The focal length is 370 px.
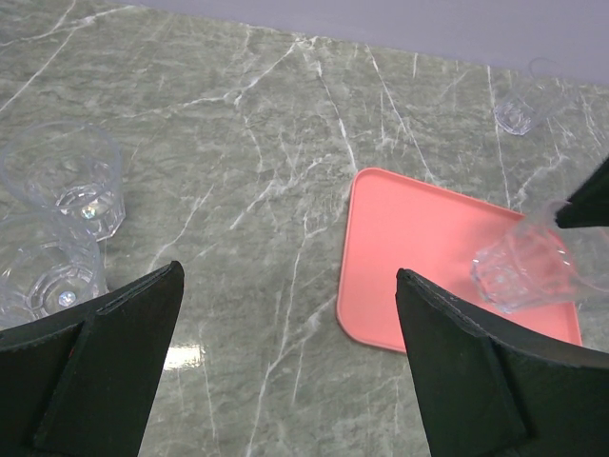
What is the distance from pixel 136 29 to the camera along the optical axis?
0.488m

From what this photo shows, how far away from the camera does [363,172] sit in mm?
471

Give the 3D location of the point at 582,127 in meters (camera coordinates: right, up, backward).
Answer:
(0.504, 0.187, -0.663)

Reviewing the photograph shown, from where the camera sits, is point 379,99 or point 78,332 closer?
point 78,332

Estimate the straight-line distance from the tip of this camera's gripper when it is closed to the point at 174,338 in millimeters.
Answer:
235

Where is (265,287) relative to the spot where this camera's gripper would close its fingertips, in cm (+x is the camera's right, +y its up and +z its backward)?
(-3.3, -4.0, -23.3)

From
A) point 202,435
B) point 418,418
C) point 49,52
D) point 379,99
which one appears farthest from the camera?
point 379,99

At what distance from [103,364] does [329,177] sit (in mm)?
394

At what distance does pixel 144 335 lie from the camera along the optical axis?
115 mm

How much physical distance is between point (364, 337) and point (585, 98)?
26.90 inches

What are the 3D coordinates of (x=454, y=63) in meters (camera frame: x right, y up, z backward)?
(0.264, 0.292, -0.644)

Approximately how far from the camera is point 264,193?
43.0cm

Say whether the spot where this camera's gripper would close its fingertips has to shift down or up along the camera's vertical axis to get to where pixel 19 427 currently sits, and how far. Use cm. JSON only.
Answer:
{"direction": "down", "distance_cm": 1.8}

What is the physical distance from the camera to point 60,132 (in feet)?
1.296

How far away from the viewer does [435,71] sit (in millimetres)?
618

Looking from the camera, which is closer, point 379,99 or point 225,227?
point 225,227

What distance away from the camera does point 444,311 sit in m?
0.098

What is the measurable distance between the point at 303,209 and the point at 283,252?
0.198ft

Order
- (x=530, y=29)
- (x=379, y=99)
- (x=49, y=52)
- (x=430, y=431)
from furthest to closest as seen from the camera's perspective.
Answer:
(x=530, y=29) → (x=379, y=99) → (x=49, y=52) → (x=430, y=431)

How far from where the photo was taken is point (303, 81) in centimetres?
52.6

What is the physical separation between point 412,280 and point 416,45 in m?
0.613

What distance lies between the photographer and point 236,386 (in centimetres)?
33.5

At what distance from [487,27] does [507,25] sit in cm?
3.3

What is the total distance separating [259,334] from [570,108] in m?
0.704

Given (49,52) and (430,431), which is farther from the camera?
(49,52)

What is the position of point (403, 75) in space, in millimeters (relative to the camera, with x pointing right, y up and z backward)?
(161, 248, -591)

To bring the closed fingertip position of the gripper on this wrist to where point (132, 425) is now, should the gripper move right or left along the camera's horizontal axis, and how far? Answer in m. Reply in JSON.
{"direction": "left", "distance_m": 0.044}
